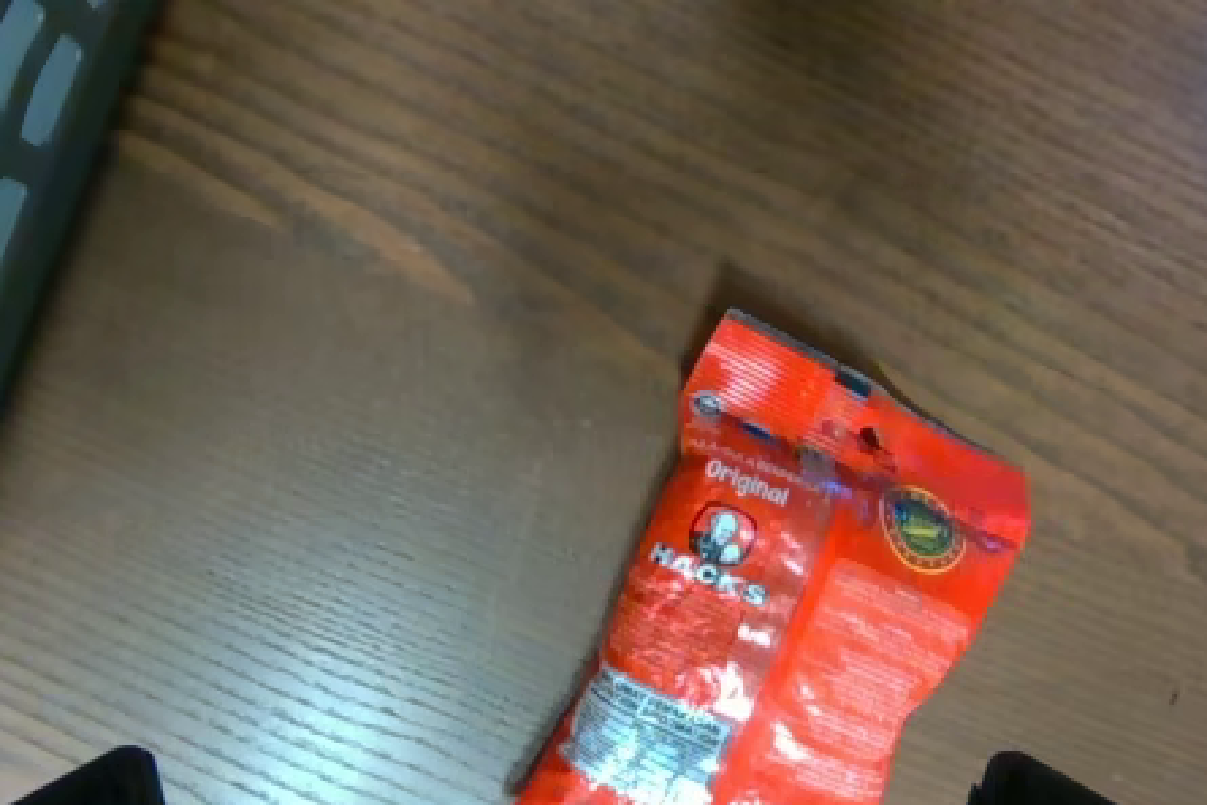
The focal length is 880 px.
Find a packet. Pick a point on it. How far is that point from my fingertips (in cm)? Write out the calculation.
Where the fingertips would meet: at (550, 801), depth ≈ 9.5 cm
Packet: at (839, 524), depth ≈ 24.5 cm
Ahead = object depth - fingertip depth = 24.5 - 9.5 = 15.0 cm
Right of the fingertips ≈ 7.9 cm
Down from the fingertips ≈ -2.4 cm
Total distance = √(ahead² + right² + down²) = √(15.0² + 7.9² + (-2.4)²) = 17.1 cm
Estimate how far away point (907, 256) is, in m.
0.273
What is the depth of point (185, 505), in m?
0.269
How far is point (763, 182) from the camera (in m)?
0.270
